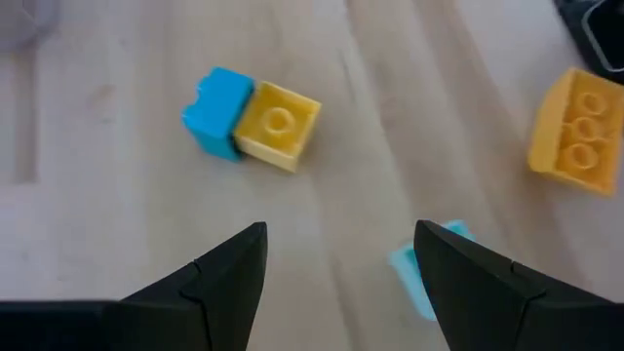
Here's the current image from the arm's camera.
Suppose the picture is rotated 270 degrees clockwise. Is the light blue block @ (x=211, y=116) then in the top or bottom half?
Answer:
Bottom.
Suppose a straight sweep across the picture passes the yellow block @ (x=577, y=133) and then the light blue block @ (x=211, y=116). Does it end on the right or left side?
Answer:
Left.
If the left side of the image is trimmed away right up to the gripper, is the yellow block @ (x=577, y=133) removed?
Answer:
No.
